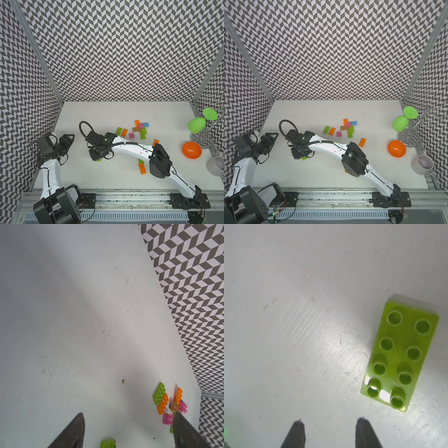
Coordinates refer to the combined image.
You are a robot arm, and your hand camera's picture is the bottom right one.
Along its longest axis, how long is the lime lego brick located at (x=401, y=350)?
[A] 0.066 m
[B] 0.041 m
A

